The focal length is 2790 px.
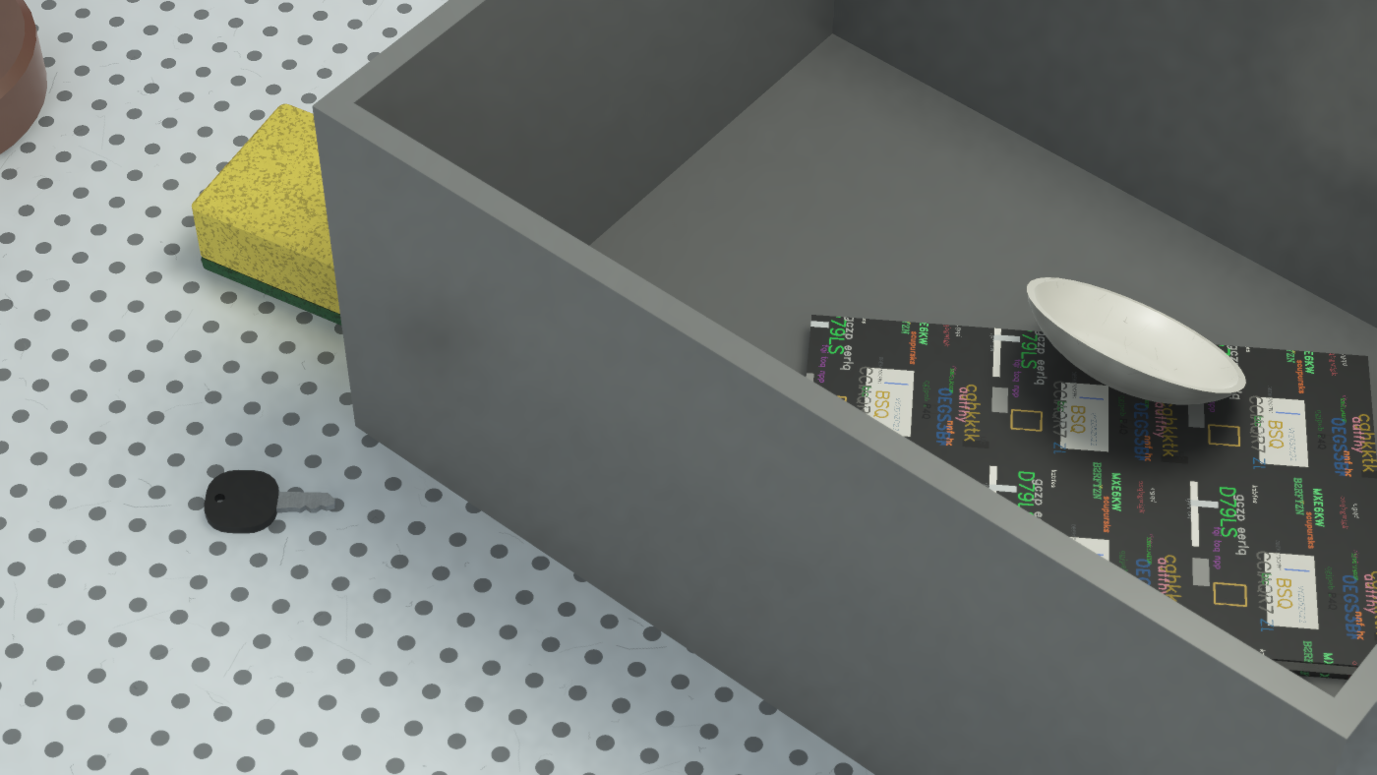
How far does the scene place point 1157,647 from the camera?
2.660ft

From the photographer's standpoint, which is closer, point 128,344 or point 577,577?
point 577,577

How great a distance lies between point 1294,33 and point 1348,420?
0.148 metres

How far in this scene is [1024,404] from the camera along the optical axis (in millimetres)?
1062

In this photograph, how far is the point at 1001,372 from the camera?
107.3 cm

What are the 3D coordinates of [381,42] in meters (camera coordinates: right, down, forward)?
(-0.133, -0.150, 1.208)

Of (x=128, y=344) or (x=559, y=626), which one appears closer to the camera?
(x=559, y=626)

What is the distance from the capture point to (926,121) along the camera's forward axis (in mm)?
1175

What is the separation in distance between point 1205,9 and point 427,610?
1.213ft

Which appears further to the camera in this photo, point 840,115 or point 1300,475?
point 840,115

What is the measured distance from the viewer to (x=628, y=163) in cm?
111.9

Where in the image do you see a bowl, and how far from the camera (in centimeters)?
(1131, 344), 107.9 centimeters

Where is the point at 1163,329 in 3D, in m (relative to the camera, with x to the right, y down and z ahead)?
(0.185, -0.022, 1.083)

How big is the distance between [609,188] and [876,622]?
27.9cm

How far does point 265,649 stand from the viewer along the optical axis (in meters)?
1.002

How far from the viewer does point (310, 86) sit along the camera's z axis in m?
1.191

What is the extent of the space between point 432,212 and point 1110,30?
312mm

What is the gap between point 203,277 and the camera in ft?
3.670
